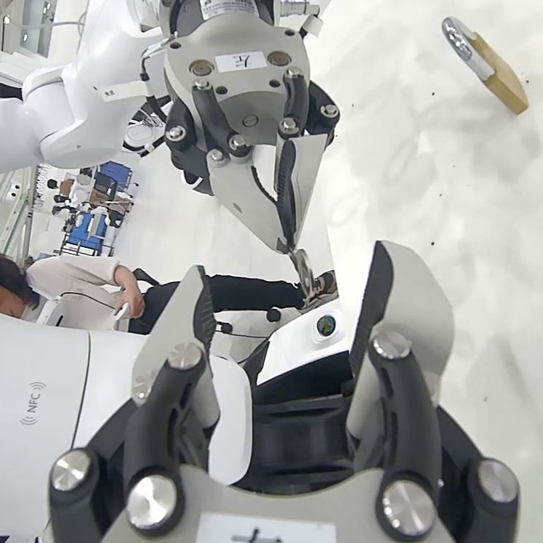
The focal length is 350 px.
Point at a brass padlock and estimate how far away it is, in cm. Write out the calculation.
Position in the image: (495, 71)
Edges: (445, 18), (526, 108)
Size in pixels = √((526 − 445)² + (108 − 18)²) = 121 px
True size ≈ 6.8 cm
Distance from the camera = focal length × true size / size in pixels = 350 × 6.8 / 121 = 19.7 cm
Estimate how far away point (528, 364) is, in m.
0.164
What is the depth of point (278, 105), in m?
0.173
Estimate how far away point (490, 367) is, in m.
0.179
